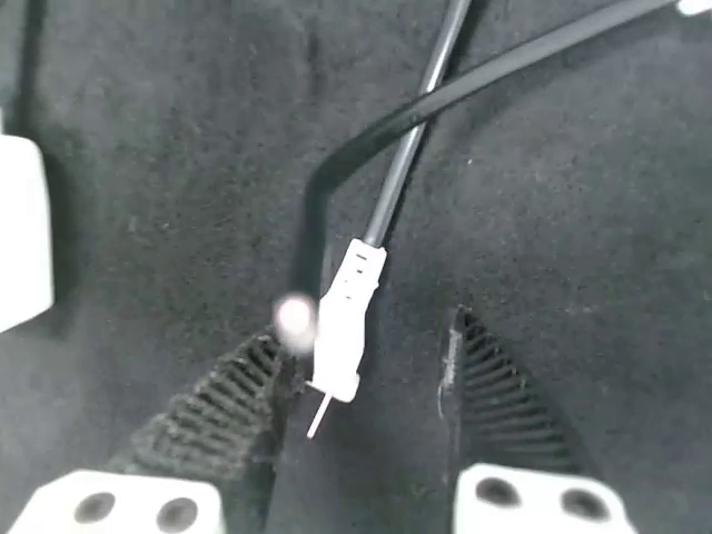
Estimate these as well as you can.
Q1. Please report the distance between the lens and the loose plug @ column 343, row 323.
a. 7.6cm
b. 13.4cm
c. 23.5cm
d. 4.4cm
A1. b.

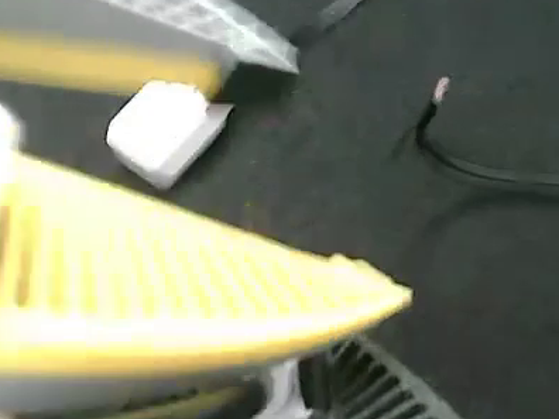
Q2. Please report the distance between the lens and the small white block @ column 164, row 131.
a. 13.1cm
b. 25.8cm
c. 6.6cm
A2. b.

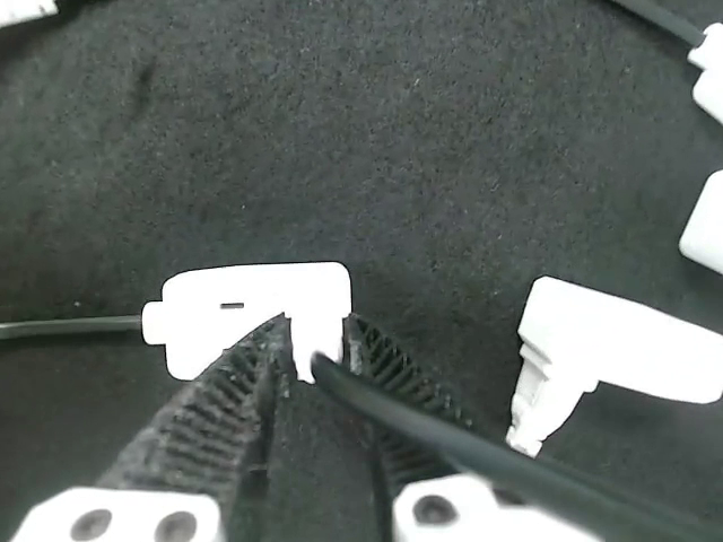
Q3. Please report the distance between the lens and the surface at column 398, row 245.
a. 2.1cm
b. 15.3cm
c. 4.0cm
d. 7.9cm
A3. b.

